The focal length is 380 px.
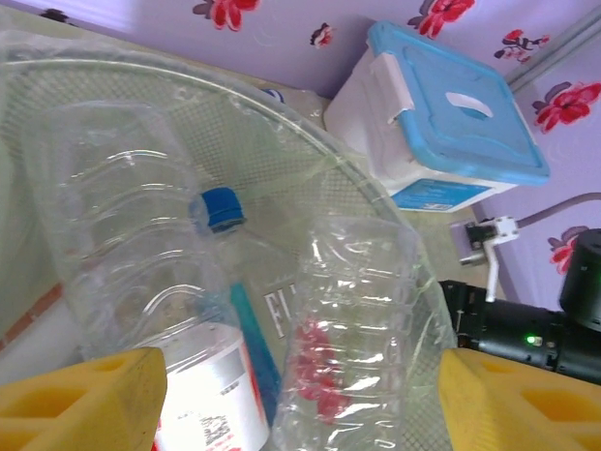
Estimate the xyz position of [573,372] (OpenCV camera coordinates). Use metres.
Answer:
(0.208, 0.112, 0.289)

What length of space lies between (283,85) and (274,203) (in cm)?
48.9

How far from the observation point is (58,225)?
0.145 meters

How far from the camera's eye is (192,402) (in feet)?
0.486

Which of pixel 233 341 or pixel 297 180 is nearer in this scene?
pixel 233 341

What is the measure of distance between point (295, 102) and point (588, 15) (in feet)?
1.793

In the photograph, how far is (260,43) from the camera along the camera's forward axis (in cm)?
58.5

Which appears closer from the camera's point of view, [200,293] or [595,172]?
[200,293]

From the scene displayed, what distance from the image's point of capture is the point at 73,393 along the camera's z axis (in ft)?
0.227

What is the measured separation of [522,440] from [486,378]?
1.4 centimetres

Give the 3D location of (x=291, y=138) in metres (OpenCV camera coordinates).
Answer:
(-0.005, -0.046, 0.200)

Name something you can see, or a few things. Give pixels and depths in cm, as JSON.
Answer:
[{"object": "white-labelled bottle", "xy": [196, 380], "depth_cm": 15.0}]

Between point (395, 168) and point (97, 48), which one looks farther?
point (395, 168)

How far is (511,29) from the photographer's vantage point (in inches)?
26.29

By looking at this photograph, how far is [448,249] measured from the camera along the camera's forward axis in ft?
2.305

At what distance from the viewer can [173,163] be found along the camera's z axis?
0.543 feet

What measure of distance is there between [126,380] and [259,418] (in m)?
0.112

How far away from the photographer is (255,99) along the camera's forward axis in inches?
7.49
